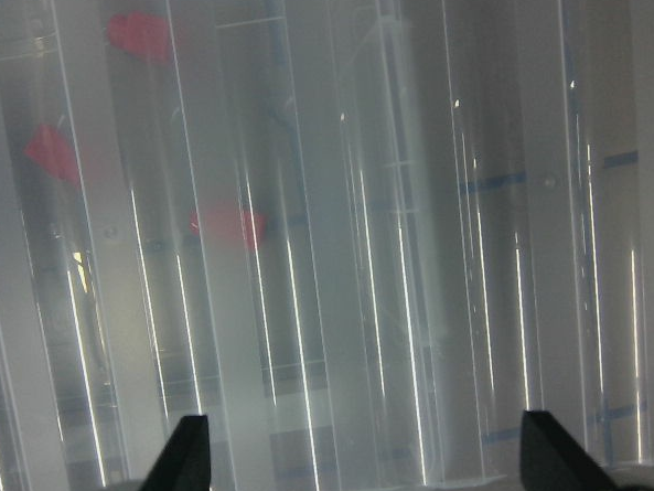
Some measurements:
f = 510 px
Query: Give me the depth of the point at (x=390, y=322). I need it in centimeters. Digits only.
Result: 47.7
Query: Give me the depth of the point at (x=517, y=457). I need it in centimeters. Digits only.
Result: 49.7
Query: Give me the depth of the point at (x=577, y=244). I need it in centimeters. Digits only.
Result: 47.3
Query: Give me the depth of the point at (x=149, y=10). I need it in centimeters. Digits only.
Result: 43.5
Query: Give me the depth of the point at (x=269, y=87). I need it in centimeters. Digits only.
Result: 44.6
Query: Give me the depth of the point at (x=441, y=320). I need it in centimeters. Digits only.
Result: 47.8
